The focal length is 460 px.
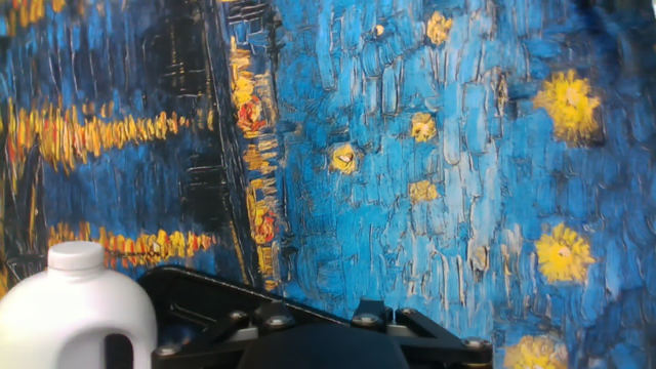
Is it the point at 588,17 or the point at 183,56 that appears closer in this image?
the point at 588,17

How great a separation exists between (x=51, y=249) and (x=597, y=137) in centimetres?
43.3

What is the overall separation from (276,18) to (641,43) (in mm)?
287

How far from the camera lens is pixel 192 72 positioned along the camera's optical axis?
1.343ft

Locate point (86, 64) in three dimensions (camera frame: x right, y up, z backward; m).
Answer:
(-0.222, 0.105, -0.423)

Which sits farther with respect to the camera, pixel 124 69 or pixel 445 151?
pixel 124 69

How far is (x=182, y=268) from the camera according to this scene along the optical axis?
1.372 ft

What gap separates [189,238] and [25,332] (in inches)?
5.49

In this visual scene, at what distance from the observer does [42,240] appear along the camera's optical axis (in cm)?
44.3

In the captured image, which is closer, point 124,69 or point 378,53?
point 378,53

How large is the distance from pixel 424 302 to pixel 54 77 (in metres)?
0.391

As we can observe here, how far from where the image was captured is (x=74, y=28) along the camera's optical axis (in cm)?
42.2

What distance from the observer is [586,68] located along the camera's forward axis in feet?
1.193

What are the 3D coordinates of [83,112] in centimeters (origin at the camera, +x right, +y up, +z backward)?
(-22.7, 6.2, -42.7)

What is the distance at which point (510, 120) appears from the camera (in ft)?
1.235

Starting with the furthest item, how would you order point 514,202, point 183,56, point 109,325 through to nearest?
point 183,56 → point 514,202 → point 109,325

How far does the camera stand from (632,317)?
1.232 feet

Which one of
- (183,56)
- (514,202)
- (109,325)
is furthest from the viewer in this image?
(183,56)

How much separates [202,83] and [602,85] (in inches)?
12.94

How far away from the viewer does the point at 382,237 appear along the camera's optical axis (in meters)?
0.398

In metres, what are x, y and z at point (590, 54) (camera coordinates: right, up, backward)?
(0.201, 0.097, -0.361)

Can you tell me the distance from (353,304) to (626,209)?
23.4 centimetres

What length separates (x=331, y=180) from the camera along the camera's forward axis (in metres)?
0.400
